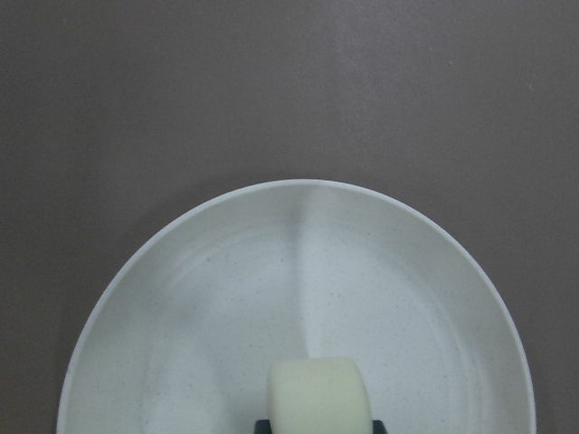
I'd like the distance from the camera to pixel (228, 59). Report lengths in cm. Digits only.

23

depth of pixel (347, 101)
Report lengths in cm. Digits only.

23

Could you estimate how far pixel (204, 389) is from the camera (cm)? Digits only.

19

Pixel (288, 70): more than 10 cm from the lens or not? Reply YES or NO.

YES

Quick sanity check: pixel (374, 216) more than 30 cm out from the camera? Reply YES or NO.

NO

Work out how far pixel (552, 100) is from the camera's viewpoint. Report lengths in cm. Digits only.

25

